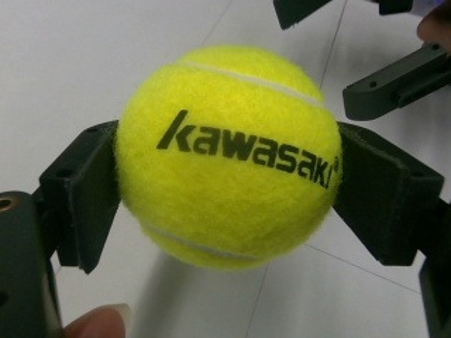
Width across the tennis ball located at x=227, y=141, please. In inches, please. 2.1 inches
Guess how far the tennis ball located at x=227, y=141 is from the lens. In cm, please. 6.1 centimeters
